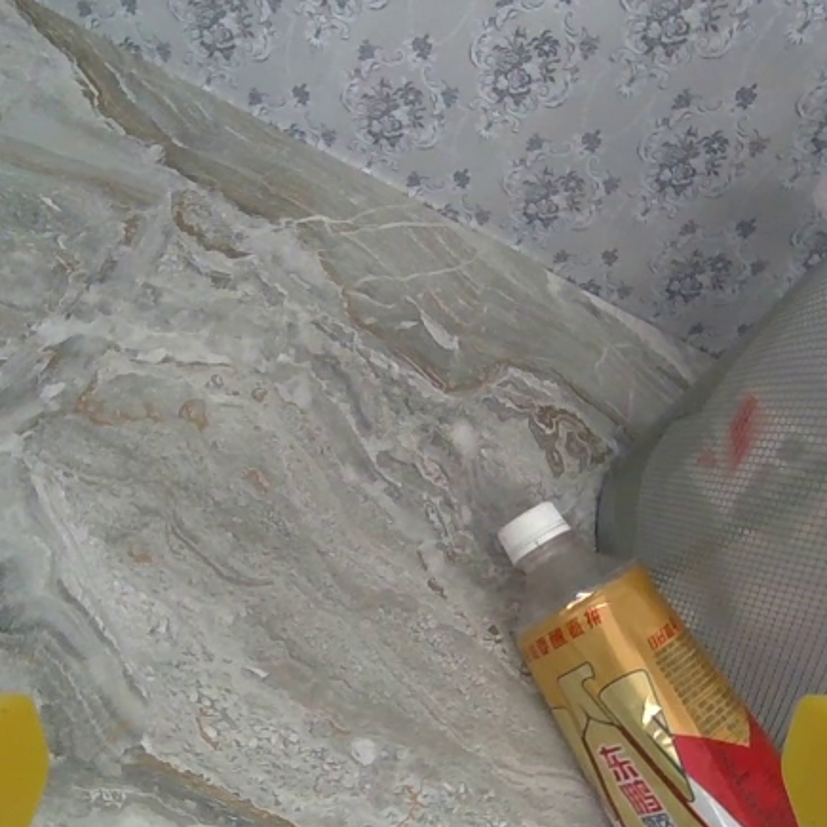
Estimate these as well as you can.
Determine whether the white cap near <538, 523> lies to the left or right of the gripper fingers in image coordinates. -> Right.
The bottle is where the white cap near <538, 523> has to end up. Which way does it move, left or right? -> Right.
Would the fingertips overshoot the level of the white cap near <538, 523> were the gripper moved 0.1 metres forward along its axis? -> No.
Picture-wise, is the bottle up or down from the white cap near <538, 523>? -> Down.
